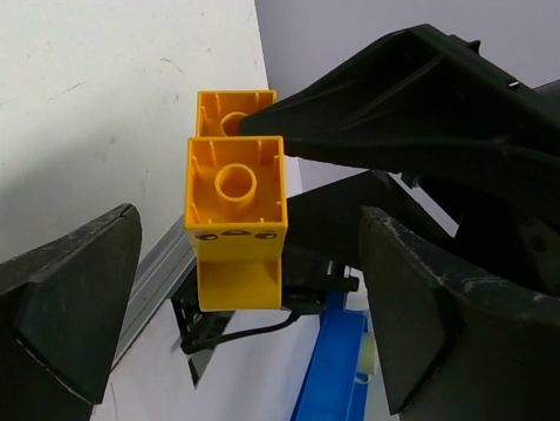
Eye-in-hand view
sideways offset of the yellow-orange lego at <234, 205> from fingertips: left by 0.004 meters
the yellow-orange lego at <234, 205> depth estimate: 0.146 meters
